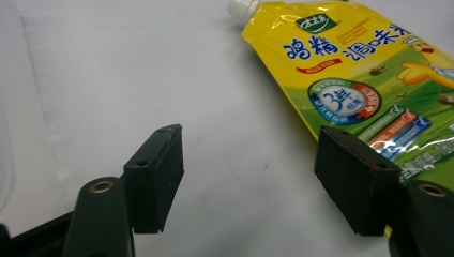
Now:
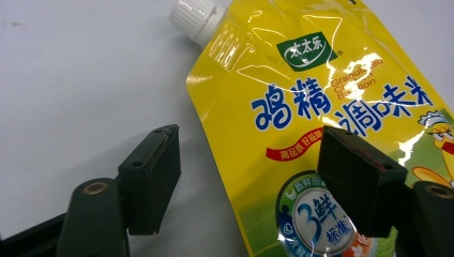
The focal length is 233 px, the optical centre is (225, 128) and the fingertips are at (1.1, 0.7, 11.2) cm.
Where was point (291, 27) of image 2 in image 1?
[303, 12]
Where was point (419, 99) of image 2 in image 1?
[400, 33]
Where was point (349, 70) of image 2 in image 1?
[347, 28]
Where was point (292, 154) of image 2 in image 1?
[314, 71]
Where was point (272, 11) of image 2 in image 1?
[288, 5]
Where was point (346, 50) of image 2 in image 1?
[343, 19]
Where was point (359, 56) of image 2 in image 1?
[353, 20]
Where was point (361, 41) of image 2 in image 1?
[352, 13]
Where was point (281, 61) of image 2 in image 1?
[299, 29]
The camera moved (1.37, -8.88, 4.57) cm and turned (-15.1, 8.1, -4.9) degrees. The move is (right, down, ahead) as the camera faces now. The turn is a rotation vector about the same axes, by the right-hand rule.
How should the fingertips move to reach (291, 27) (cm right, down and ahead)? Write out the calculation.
In image 1: (303, 12)
Lens distortion: small
Corrected for the turn = (303, 12) rotated by (15.1, -8.1, 4.9) degrees = (292, -63)
Parallax in y = -63 - 27 = -90 px
Pixels from centre = -63 - 128 = -191 px
Depth = (focal length × move down - pixels from centre × move ahead) / parallax = (233 × (-8.88) - (-191) × 4.57) / (-90) = (-2069.04 - (-872.87)) / (-90) = -1196.17 / (-90) = 13.3 cm
Right of the camera = (x - centre x) × depth / focal length = (291 - 225) × 13.3 / 233 = 3.8 cm
Down from the camera = (y - centre y) × depth / focal length = (27 - 128) × 13.3 / 233 = -5.8 cm
From the fingertips = (right, down, depth) - fingertips = (3.8, -5.8, 13.3) - (1.1, 0.7, 11.2) = (2.7, -6.5, 2.1) cm
Between the fingers? no
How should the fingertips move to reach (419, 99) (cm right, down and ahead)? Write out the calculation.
In image 1: (400, 33)
Lens distortion: small
Corrected for the turn = (400, 33) rotated by (15.1, -8.1, 4.9) degrees = (383, -19)
Parallax in y = -19 - 99 = -118 px
Pixels from centre = -19 - 128 = -147 px
Depth = (focal length × move down - pixels from centre × move ahead) / parallax = (233 × (-8.88) - (-147) × 4.57) / (-118) = (-2069.04 - (-671.79)) / (-118) = -1397.25 / (-118) = 11.8 cm
Right of the camera = (x - centre x) × depth / focal length = (419 - 225) × 11.8 / 233 = 9.8 cm
Down from the camera = (y - centre y) × depth / focal length = (99 - 128) × 11.8 / 233 = -1.5 cm
From the fingertips = (right, down, depth) - fingertips = (9.8, -1.5, 11.8) - (1.1, 0.7, 11.2) = (8.7, -2.2, 0.6) cm
Between the fingers? no
